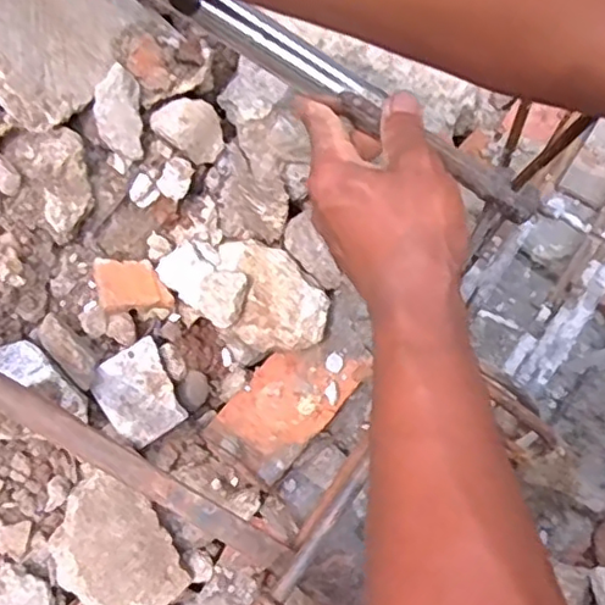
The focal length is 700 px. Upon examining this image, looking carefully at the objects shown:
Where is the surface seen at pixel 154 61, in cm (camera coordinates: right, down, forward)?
(-11.9, -19.3, 56.9)

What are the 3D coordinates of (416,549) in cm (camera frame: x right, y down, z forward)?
(4.0, 8.6, 24.2)

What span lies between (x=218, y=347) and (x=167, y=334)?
0.050m

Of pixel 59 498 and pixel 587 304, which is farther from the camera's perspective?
pixel 59 498

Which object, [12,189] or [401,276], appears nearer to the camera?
[401,276]

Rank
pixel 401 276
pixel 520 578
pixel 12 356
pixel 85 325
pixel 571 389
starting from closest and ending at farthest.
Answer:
1. pixel 520 578
2. pixel 401 276
3. pixel 12 356
4. pixel 85 325
5. pixel 571 389

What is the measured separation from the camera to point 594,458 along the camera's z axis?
59.8cm

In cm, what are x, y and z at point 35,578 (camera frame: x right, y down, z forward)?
(-20.4, 21.2, 52.0)

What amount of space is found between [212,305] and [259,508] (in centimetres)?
17.0

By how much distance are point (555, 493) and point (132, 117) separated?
0.464 m

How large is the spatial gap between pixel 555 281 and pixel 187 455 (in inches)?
14.86

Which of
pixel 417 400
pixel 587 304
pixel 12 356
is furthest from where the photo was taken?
pixel 12 356

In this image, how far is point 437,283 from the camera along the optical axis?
12.84 inches

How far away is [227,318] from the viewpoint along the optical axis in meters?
0.571

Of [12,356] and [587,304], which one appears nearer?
[587,304]

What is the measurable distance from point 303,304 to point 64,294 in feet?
0.638

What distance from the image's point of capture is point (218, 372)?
0.607 m

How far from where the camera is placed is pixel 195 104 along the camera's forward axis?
56.4 cm

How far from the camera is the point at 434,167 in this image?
0.359 m

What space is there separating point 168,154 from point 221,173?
47 mm

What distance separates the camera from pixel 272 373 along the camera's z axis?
613mm

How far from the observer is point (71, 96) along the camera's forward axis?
0.544 metres

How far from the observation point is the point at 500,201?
0.429m
